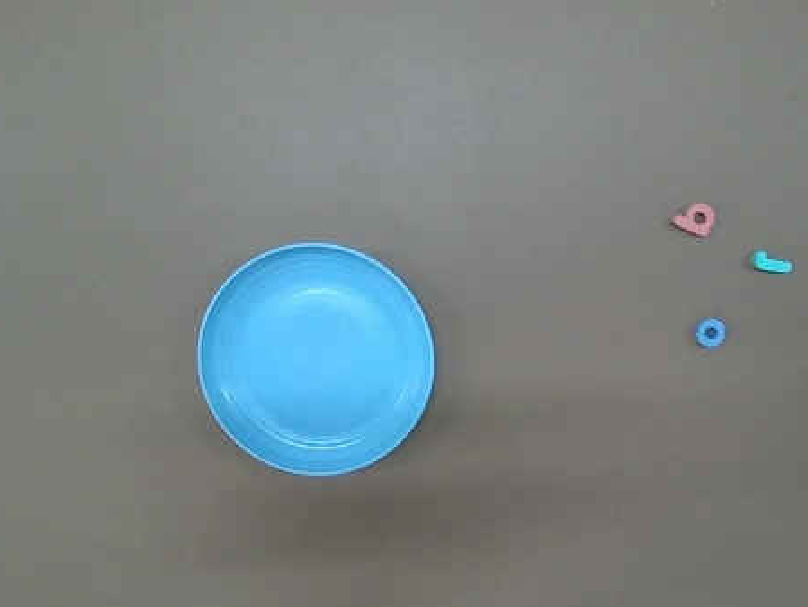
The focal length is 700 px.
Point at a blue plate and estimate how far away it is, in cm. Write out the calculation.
Position in the image: (317, 348)
Edge pixels: (198, 359), (432, 359)
Span in pixels = 432 − 198 = 234 px
Physical span ≈ 19.7 cm
Depth = focal length × physical span / span in pixels = 700 × 19.7 / 234 = 58.9 cm
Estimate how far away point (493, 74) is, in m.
0.564
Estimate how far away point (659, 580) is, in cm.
66.0
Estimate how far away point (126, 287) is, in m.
0.592
